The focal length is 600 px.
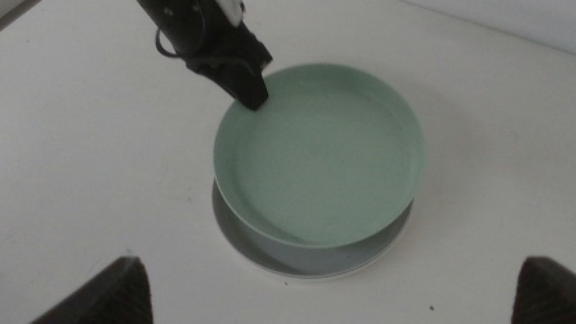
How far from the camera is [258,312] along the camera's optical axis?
49.2 centimetres

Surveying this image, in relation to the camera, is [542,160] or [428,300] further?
[542,160]

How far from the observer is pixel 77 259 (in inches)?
21.13

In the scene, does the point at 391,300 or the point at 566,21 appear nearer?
the point at 391,300

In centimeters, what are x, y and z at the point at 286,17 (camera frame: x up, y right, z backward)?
(17.9, -0.2, -73.6)

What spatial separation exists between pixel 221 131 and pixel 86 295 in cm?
43.9

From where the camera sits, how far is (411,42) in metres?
0.685

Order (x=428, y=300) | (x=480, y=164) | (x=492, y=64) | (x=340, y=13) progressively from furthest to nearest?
(x=340, y=13)
(x=492, y=64)
(x=480, y=164)
(x=428, y=300)

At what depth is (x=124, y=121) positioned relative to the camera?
25.31 inches

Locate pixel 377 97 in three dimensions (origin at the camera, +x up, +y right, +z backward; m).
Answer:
(0.062, 0.086, -0.571)

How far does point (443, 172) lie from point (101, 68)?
0.409 metres

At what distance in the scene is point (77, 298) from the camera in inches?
3.86

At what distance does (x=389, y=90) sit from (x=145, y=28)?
343 millimetres

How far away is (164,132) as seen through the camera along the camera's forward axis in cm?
62.7

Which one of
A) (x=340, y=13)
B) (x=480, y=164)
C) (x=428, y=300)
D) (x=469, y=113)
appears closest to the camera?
(x=428, y=300)

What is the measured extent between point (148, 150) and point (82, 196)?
79mm

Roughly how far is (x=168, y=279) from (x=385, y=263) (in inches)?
7.33

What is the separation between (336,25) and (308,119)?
192mm

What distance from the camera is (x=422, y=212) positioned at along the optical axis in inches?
21.23

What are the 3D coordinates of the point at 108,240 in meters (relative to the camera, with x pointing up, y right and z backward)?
(-0.071, -0.163, -0.547)

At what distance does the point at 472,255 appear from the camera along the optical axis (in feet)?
1.660

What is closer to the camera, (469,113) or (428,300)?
(428,300)

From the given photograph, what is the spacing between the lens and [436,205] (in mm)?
543
